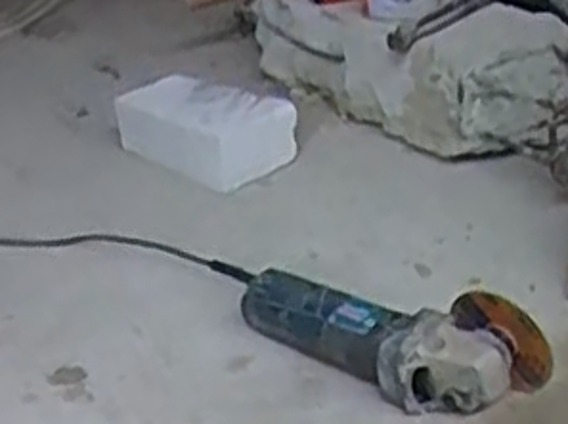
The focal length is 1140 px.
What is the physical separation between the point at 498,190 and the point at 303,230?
211 millimetres

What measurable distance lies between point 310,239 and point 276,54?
40.1 centimetres

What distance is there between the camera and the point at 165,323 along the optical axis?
100.9 cm

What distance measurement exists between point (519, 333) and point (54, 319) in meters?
0.42

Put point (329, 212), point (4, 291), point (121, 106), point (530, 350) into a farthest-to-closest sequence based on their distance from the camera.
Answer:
point (121, 106)
point (329, 212)
point (4, 291)
point (530, 350)

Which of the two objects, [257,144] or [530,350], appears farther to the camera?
[257,144]

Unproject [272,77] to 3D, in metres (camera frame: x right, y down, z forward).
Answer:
(-0.017, -0.182, 1.563)

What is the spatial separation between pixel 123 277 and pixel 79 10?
91.8cm

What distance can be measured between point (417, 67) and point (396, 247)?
0.736 ft

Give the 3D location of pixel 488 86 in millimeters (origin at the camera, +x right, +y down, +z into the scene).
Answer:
(218, -133, 1253)

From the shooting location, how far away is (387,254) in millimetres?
1165

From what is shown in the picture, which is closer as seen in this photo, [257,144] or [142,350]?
[142,350]

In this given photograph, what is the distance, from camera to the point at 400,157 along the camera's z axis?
4.324ft

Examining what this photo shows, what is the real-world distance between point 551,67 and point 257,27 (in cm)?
50.1

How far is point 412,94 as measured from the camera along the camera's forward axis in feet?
4.26

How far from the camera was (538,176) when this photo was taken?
4.029ft

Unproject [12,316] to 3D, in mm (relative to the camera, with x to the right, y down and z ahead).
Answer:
(-257, 98, 1059)

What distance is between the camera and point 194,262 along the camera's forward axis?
1119 mm

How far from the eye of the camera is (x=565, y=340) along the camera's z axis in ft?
3.34

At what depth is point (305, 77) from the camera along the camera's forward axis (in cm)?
149.5

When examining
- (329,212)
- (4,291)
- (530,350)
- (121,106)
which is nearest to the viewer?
(530,350)

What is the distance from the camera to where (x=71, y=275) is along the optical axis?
1.10m

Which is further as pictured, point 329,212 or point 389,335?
point 329,212
